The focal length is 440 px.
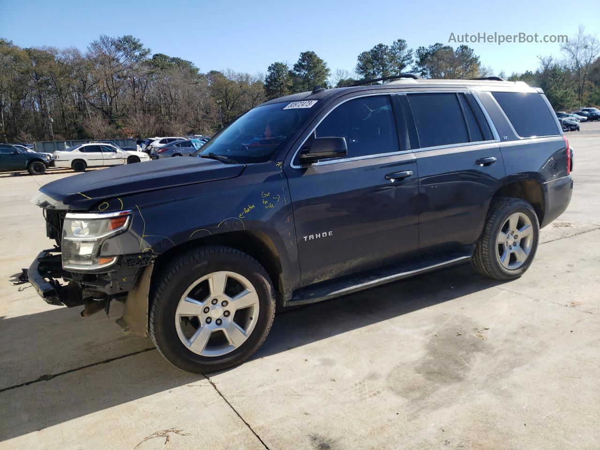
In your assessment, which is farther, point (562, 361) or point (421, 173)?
point (421, 173)

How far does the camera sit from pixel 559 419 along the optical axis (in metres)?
2.50

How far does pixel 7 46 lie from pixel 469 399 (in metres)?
71.5

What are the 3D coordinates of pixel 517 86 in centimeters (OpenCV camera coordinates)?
(238, -152, 482)

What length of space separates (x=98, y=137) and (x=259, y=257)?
6128cm

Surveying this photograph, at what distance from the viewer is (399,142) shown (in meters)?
3.80

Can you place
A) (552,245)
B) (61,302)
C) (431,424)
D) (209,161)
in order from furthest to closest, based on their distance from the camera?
(552,245)
(209,161)
(61,302)
(431,424)

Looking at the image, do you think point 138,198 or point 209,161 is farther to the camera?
point 209,161

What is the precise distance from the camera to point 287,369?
315 cm

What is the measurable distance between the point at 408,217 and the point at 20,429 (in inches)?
122

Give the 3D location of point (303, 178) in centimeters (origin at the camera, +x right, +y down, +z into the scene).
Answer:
(3, -34, 329)

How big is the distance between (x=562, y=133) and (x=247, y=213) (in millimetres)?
3827

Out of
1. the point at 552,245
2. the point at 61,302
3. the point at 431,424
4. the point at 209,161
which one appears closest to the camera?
the point at 431,424

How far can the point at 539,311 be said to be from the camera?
396 cm

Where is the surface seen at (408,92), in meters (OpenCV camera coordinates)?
(0.98, -1.19, 3.97)

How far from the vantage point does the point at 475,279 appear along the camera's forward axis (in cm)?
485

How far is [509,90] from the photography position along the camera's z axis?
4680mm

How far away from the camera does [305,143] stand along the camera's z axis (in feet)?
11.1

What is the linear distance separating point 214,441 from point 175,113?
6806 centimetres

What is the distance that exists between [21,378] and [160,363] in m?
0.96

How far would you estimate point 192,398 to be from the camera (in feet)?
9.36

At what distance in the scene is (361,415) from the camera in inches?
103

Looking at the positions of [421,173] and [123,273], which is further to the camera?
[421,173]
